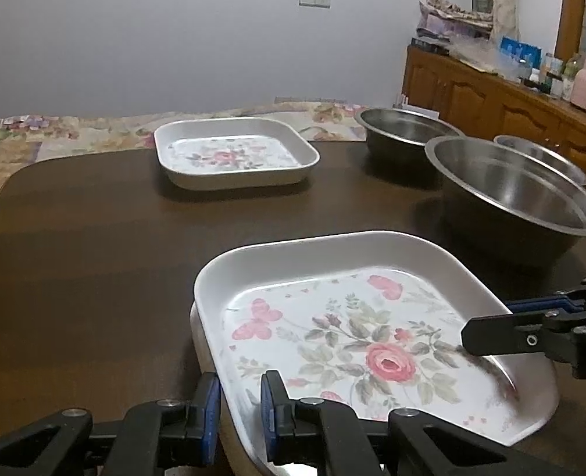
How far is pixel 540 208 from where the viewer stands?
0.36 metres

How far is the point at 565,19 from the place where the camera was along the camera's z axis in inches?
60.67

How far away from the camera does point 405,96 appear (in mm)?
2302

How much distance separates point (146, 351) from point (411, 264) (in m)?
0.15

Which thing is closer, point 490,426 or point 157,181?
point 490,426

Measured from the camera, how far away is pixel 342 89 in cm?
225.1

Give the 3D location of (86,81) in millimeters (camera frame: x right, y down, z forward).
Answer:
(-967, -785, 1831)

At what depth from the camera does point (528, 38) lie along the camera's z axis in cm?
180.2

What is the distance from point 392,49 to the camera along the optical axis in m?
2.20

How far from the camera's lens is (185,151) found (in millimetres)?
422

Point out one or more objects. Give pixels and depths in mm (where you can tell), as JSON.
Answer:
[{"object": "white square floral plate", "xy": [360, 338], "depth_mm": 193}, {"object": "dark wooden table", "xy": [92, 251], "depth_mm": 276}, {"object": "wooden sideboard", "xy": [534, 111], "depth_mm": 1445}, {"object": "large steel bowl", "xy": [517, 199]}]

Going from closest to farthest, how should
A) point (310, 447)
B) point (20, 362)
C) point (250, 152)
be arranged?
point (310, 447) < point (20, 362) < point (250, 152)

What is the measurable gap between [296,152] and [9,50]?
6.444 ft

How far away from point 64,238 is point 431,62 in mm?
2165

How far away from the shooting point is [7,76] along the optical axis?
1669 mm

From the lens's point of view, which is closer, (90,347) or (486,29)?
(90,347)

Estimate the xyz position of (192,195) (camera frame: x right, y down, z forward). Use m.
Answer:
(-0.083, -0.036, 0.353)

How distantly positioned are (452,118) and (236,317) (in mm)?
2021
